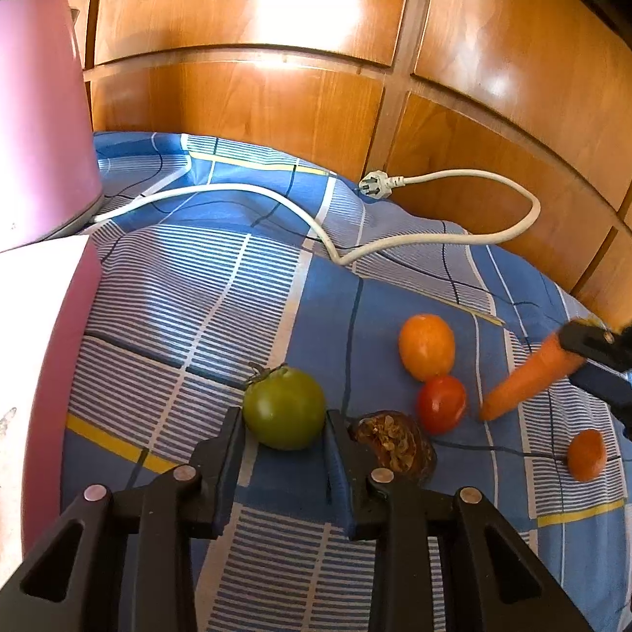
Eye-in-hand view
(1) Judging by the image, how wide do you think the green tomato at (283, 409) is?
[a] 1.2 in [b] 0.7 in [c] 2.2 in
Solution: [a] 1.2 in
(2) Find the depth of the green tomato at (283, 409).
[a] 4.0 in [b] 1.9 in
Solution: [a] 4.0 in
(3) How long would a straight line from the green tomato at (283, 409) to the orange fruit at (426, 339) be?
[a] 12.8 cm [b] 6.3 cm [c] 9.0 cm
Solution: [c] 9.0 cm
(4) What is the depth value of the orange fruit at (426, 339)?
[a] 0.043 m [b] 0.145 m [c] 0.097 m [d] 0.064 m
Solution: [b] 0.145 m
